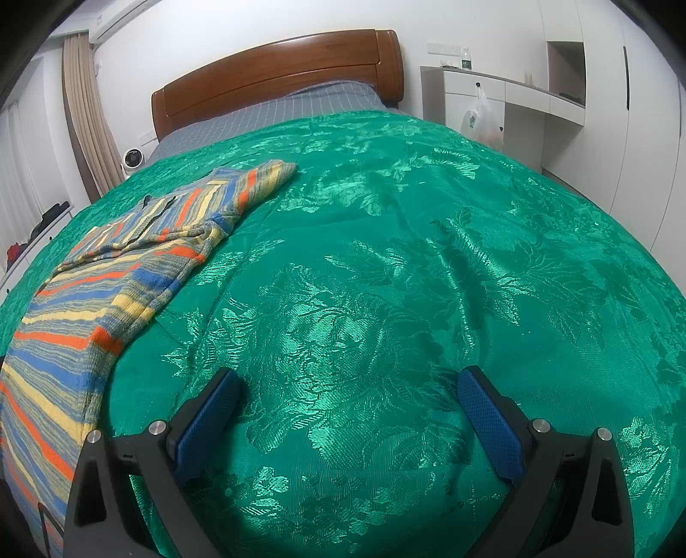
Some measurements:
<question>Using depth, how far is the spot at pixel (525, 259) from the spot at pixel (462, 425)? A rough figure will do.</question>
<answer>0.10 m</answer>
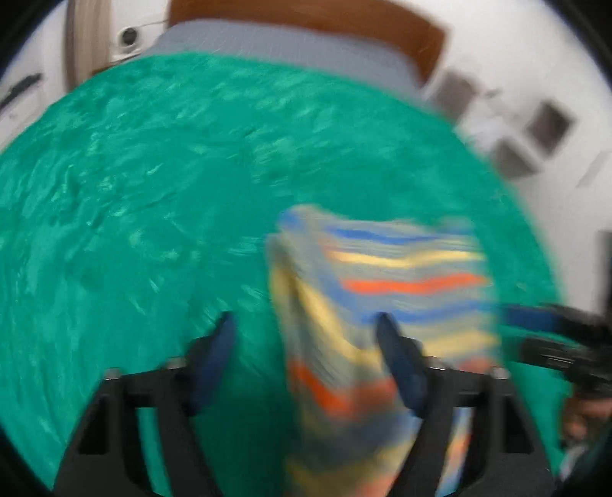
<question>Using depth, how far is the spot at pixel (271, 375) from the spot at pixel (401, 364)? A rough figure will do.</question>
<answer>0.09 m</answer>
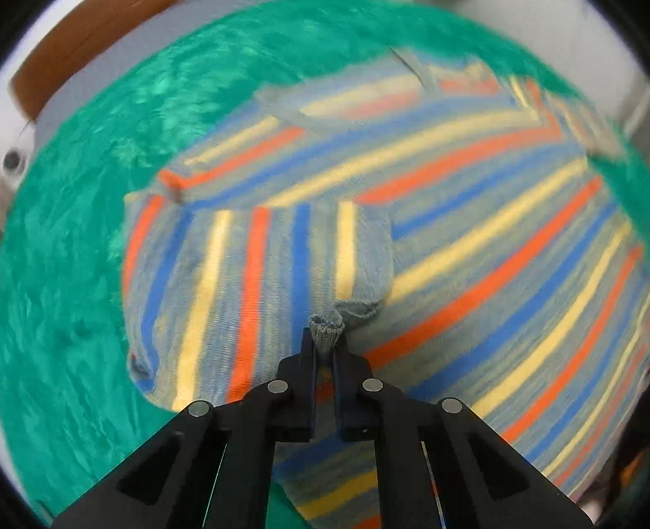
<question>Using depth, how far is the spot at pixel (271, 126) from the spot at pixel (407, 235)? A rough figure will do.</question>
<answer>0.14 m</answer>
